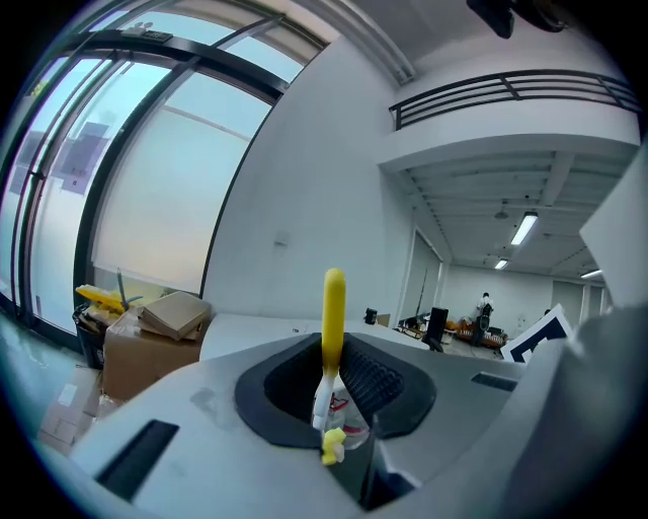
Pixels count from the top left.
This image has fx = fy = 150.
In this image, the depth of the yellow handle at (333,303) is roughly 8.8 cm.
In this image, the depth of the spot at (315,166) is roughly 97.8 cm.
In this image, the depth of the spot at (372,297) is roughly 155.6 cm.
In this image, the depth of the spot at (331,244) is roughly 114.2 cm.
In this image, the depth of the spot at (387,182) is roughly 157.0 cm.
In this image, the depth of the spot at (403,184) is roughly 171.5 cm.
